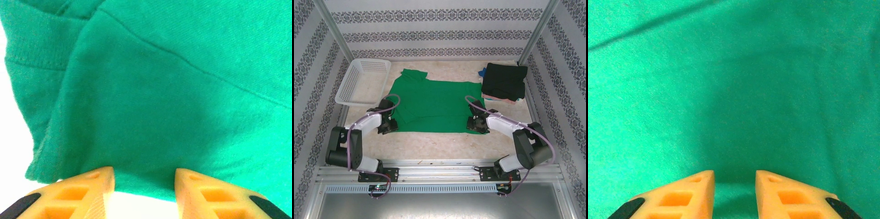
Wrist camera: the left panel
<question>Using depth, how far is the spot at (80, 130) from the hem at (146, 187)? In cm, please.</question>
<answer>4.6 cm</answer>
<question>Determine whether the hem at (146, 187) is located at a distance greater than 20 cm from the camera. True or false?</question>
<answer>false</answer>
<question>Find the distance between the spot at (171, 206) and the spot at (168, 17). In cm, please.</question>
<answer>10.2 cm</answer>
<question>Report the depth value at the spot at (80, 130). In cm, please.</question>
<answer>8.6 cm</answer>
